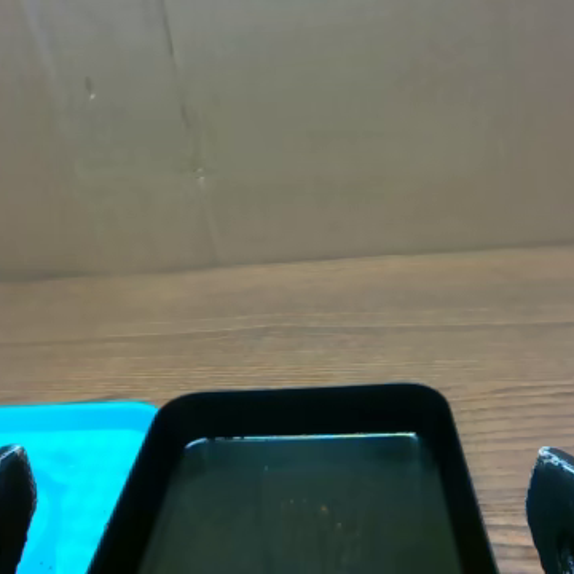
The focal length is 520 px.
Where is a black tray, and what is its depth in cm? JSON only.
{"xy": [302, 479], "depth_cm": 32.3}
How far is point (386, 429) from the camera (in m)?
0.345
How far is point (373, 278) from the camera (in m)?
0.574
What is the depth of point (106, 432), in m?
0.387
